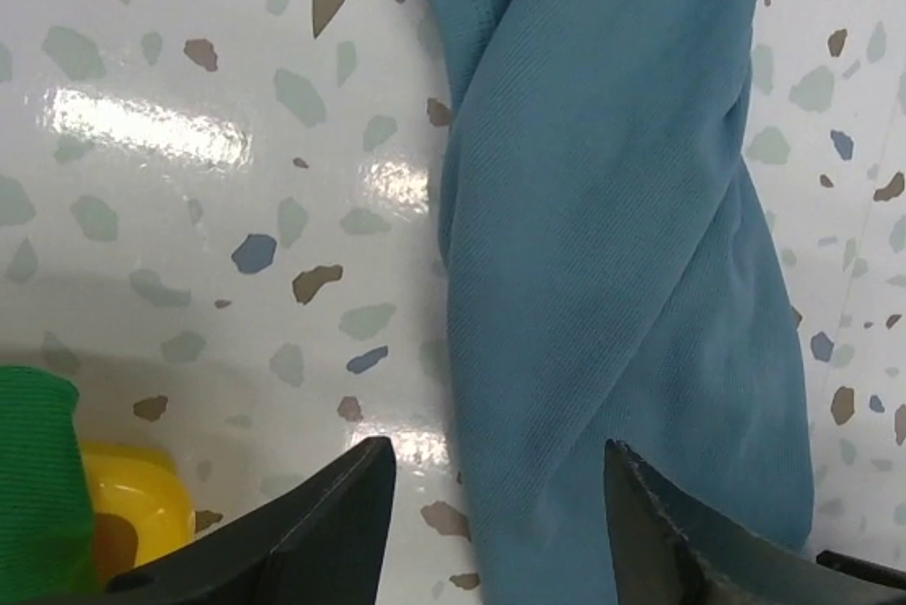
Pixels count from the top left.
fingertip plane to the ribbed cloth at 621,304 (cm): 8
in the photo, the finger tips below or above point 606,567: above
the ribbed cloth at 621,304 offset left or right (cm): 4 to the right
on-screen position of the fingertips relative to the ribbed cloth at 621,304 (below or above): below
